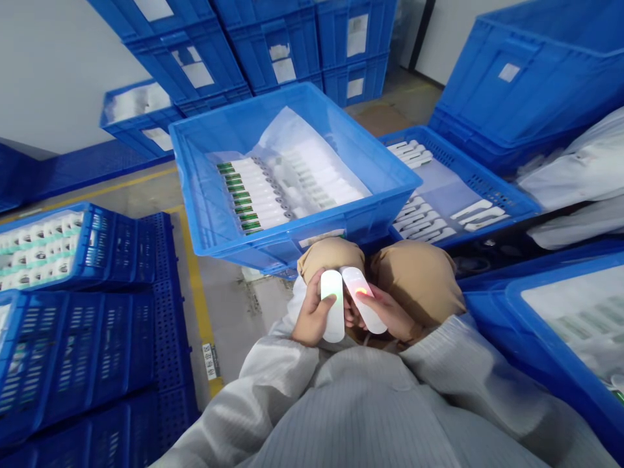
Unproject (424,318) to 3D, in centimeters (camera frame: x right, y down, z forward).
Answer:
(18.3, 18.2, 32.7)

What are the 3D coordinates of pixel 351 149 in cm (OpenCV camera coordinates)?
(10.0, -28.5, 51.4)

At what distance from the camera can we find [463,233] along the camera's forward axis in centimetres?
63.2

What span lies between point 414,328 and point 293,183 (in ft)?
1.86

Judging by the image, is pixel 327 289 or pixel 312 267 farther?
pixel 312 267

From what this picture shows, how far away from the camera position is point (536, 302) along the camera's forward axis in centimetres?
37.6

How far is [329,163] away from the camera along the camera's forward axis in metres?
0.62

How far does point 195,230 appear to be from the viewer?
0.36 m

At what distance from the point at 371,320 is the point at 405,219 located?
502 millimetres

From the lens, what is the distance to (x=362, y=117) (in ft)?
4.32

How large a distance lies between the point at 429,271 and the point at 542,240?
0.59m

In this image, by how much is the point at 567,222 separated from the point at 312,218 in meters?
0.90

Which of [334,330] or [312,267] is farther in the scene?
[312,267]

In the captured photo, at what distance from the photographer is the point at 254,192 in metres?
0.60

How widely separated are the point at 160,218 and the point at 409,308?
132.4 centimetres

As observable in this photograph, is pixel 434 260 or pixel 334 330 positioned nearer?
pixel 334 330

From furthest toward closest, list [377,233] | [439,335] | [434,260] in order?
1. [377,233]
2. [434,260]
3. [439,335]

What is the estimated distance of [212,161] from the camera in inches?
26.63

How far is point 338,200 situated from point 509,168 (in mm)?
947

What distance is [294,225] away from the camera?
0.33m

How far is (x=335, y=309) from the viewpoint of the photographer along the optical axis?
0.33 metres

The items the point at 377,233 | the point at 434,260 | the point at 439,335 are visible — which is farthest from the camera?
the point at 377,233

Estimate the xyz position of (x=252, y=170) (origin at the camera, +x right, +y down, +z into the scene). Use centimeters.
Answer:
(-18.7, -26.8, 64.5)
